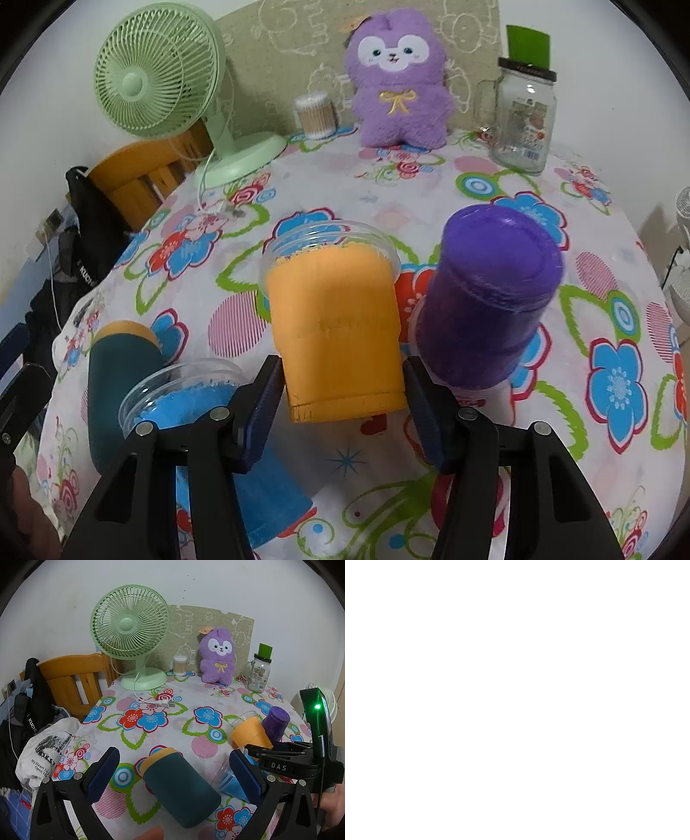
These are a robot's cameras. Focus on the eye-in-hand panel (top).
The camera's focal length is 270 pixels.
[request] Given 2 inches, is the orange cup @ column 335, row 328 nearer the camera than that? Answer yes or no.
[reply] no
[request] Is the purple cup @ column 492, row 297 further away from the camera than point column 142, row 330? Answer yes or no.
[reply] no
[request] How far off is the blue cup @ column 267, row 495 from whoever took this picture? Answer in a sentence.
[reply] The blue cup @ column 267, row 495 sits about 3.2 inches away.
